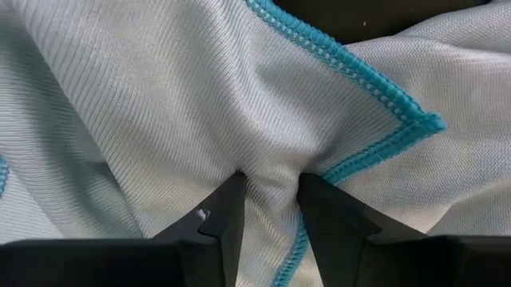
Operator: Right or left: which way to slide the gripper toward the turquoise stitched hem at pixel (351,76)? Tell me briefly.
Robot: Looks like right.
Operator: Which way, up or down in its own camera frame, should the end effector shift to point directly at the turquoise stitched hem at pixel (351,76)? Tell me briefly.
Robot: Up from the camera's view.
